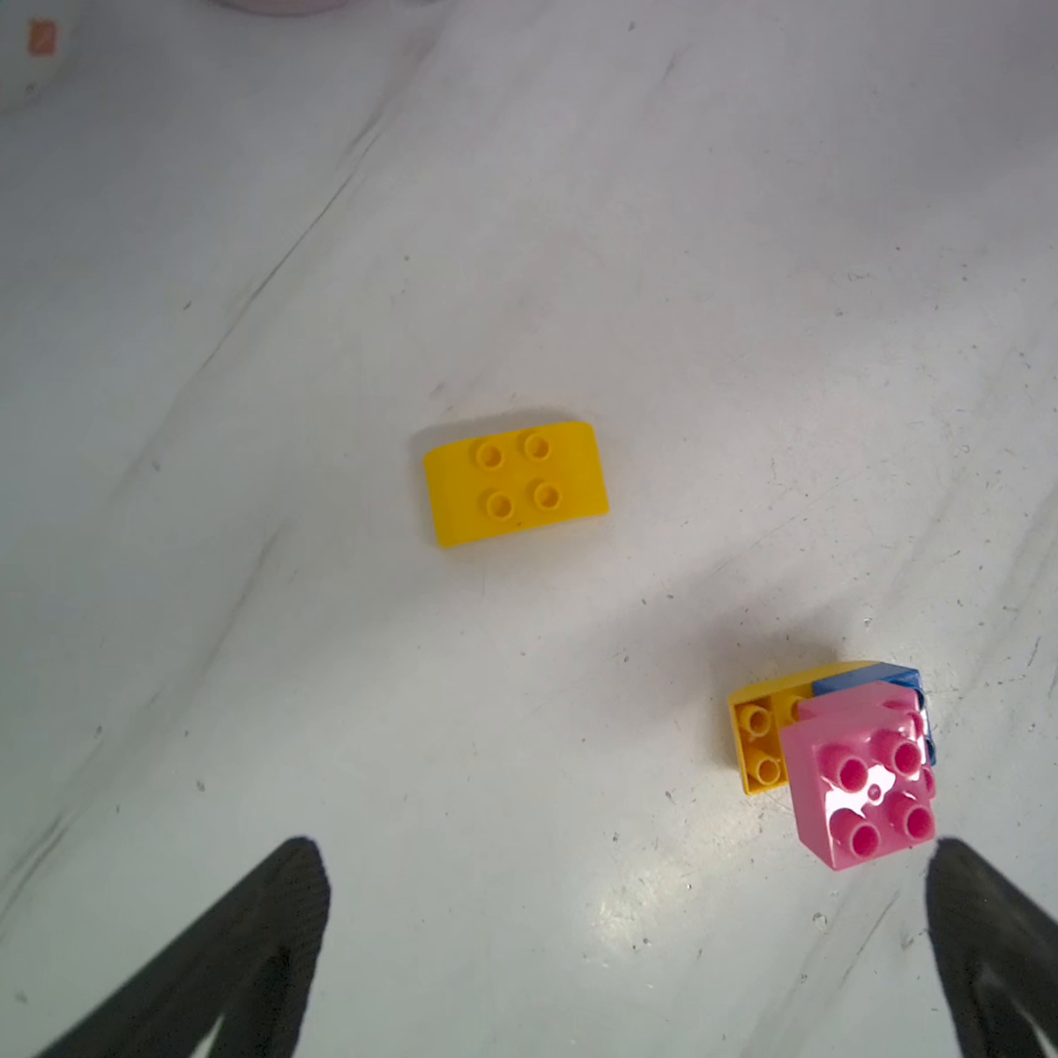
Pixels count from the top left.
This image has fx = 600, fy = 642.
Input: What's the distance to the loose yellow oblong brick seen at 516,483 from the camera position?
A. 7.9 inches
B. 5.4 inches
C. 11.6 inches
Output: A
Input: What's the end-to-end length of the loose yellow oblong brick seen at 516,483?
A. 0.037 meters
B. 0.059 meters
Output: B
